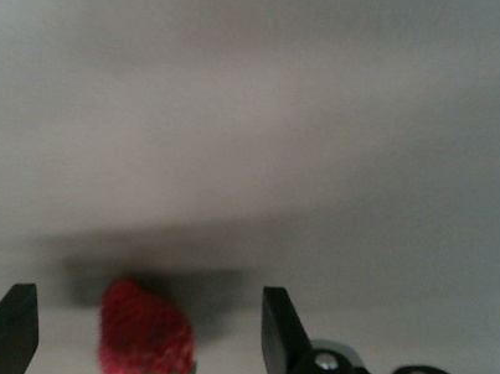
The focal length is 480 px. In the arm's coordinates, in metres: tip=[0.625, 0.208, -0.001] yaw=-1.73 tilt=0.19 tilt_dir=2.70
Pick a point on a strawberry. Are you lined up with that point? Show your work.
Strawberry: pixel (147, 349)
Where the gripper would land: (152, 303)
Offset right in the image ≈ 0.001 m
Offset up in the image ≈ 0.001 m
Image right, in the arm's axes = (cos(yaw), sin(yaw)) = (cos(-1.73), sin(-1.73)) = (-0.159, -0.987)
Image up, in the arm's axes = (-sin(yaw), cos(yaw)) = (0.987, -0.159)
Move = offset right × image right + offset up × image up = 0.001 × (-0.159, -0.987) + 0.001 × (0.987, -0.159) = (0.001, -0.001) m
Goal = tip + move = (0.625, 0.208) + (0.001, -0.001) = (0.626, 0.207) m
Length of the move = √(0.001² + (-0.001)²) = 0.001 m
Lined up (within 0.02 m)? 0.001 < 0.02, so yes
